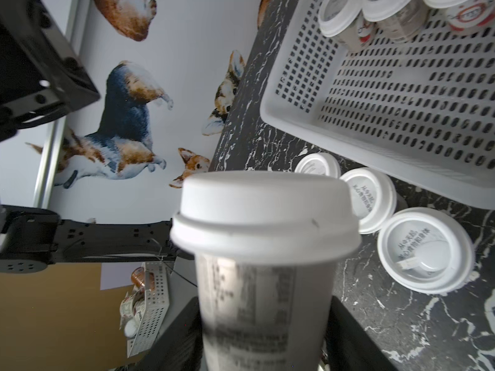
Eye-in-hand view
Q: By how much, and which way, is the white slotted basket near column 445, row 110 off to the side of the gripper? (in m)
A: right by 0.218 meters
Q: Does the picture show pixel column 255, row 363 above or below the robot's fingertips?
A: below
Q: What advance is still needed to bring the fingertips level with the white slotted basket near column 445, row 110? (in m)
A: 0.203 meters
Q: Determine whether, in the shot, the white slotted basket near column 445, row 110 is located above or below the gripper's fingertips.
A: above
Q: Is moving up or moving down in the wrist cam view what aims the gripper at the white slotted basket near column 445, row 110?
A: up
